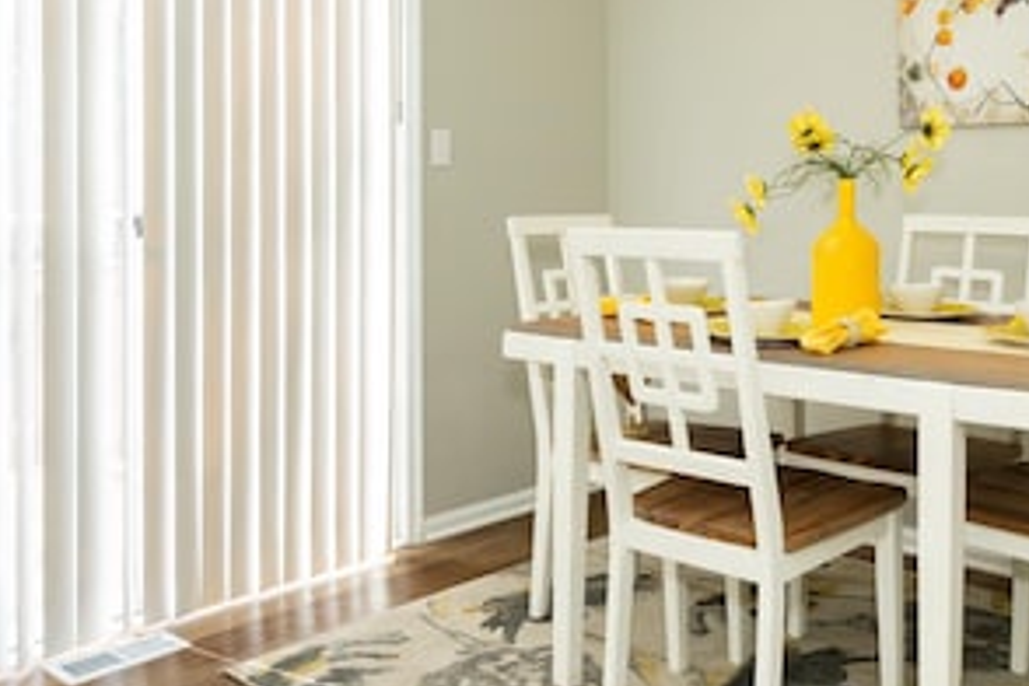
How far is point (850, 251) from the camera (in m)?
2.709
